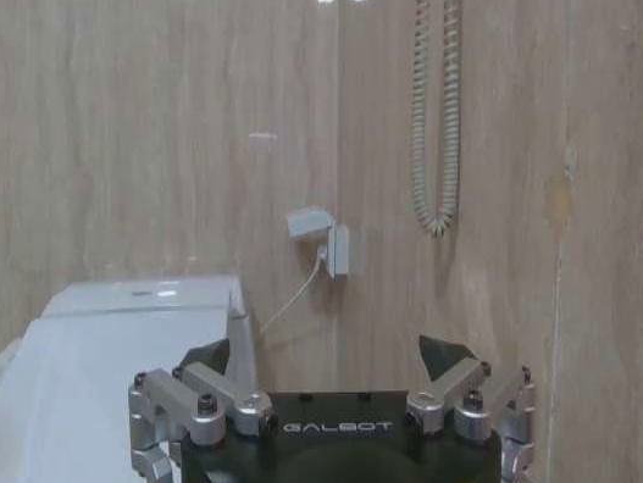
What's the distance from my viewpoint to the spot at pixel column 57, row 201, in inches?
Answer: Approx. 35.7 inches.
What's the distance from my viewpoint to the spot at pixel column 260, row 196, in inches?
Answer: Approx. 39.6 inches.
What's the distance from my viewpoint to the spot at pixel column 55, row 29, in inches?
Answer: Approx. 34.6 inches.
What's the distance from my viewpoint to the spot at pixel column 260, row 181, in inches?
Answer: Approx. 39.5 inches.
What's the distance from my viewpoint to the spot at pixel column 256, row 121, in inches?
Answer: Approx. 38.8 inches.
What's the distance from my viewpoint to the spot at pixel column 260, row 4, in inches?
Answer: Approx. 37.9 inches.
